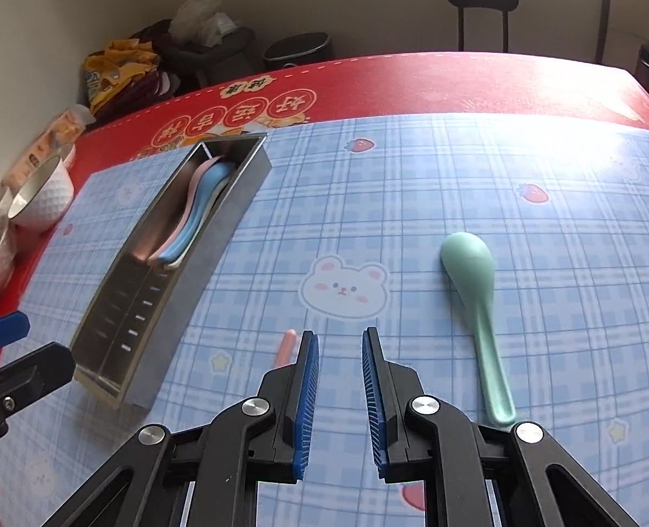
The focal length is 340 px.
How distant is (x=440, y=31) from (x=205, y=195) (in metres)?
1.119

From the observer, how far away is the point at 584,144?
0.894ft

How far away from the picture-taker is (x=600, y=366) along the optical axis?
6.40 inches

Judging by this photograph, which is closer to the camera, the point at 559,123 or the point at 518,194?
the point at 518,194

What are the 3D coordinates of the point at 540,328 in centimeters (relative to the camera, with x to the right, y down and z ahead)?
(14.6, 4.4, 19.2)

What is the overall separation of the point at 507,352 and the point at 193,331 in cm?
23.6

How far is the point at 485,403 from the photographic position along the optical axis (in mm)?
172

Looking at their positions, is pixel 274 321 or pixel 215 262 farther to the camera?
pixel 215 262

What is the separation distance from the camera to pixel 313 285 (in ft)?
0.841

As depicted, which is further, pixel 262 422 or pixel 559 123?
pixel 559 123

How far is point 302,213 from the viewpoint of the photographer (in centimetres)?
30.3

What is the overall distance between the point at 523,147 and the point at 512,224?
11.3cm

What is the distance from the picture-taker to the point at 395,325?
8.75 inches

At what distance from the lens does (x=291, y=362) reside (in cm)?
22.4

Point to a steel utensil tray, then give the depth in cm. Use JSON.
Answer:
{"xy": [228, 222], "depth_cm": 29.6}

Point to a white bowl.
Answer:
[43, 189]

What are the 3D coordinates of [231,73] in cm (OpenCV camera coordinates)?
(-38.7, -77.7, 119.1)

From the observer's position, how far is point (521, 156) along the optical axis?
0.282m

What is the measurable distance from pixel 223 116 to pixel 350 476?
1.607 feet

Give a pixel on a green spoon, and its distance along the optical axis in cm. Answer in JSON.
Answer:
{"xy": [475, 304], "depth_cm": 20.3}
